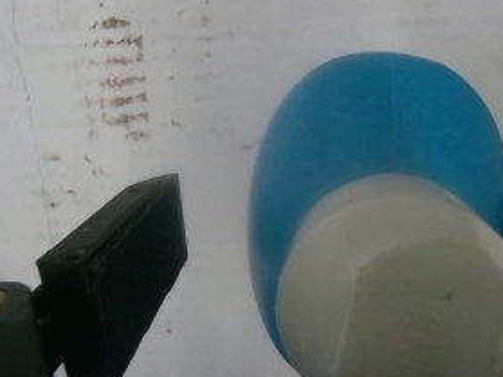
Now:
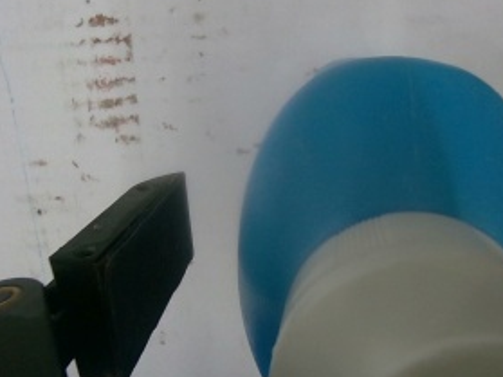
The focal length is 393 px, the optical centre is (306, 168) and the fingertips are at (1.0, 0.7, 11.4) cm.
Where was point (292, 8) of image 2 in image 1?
[294, 11]
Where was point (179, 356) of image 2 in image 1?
[184, 345]
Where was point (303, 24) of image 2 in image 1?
[304, 26]
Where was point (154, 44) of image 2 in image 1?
[163, 45]
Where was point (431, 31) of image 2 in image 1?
[425, 34]
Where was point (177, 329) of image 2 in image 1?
[181, 318]
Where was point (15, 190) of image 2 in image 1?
[29, 184]
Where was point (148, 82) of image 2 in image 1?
[158, 81]
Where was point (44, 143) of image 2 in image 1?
[58, 139]
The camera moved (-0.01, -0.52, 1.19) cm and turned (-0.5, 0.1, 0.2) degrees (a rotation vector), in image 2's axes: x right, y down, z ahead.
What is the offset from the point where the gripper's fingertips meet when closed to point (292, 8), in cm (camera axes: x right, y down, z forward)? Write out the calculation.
Match in image 1: (294, 11)
Lens distortion: small
Without the rotation = (294, 11) rotated by (0.5, -0.1, -0.2) degrees = (293, 7)
Disparity in x = 293 - 292 = 1 px, too small to triangulate
Depth by eye ≈ 21.0 cm
Right of the camera = (x - centre x) * depth / focal length = (292 - 306) * 21.0 / 393 = -0.7 cm
Down from the camera = (y - centre y) * depth / focal length = (8 - 168) * 21.0 / 393 = -8.5 cm
Offset = (right, down, depth) - fingertips = (-0.7, -8.5, 21.0) - (1.0, 0.7, 11.4) = (-1.7, -9.2, 9.6) cm
Would the fingertips close on that exact spot? no
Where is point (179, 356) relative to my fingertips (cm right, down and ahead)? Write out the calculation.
Match in image 1: (184, 345)
Lens distortion: small
Without the rotation = (184, 345) rotated by (0.5, -0.1, -0.2) degrees = (184, 341)
Disparity in y = 341 - 356 = -15 px
Pixels from centre = 341 - 168 = 173 px
Depth = (focal length * move down - pixels from centre * move ahead) / disparity = (393 * (-0.52) - 173 * 1.19) / (-15) = (-204.36 - 205.87) / (-15) = -410.23 / (-15) = 27.3 cm
Right of the camera = (x - centre x) * depth / focal length = (179 - 306) * 27.3 / 393 = -8.8 cm
Down from the camera = (y - centre y) * depth / focal length = (356 - 168) * 27.3 / 393 = 13.1 cm
Offset = (right, down, depth) - fingertips = (-8.8, 13.1, 27.3) - (1.0, 0.7, 11.4) = (-9.8, 12.4, 15.9) cm
Would the fingertips close on that exact spot? no
